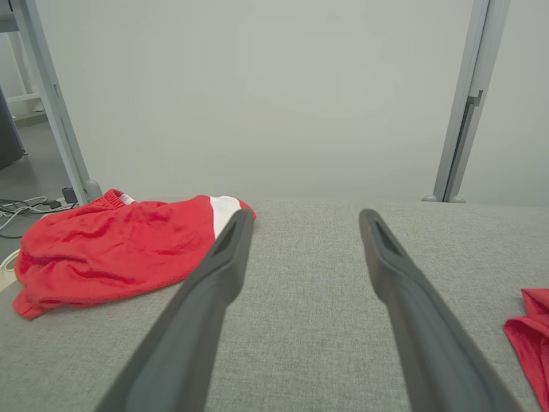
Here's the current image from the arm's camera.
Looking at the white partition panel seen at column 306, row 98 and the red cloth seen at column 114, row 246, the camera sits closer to the red cloth.
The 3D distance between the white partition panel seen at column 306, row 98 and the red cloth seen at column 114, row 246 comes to 50.5 centimeters.
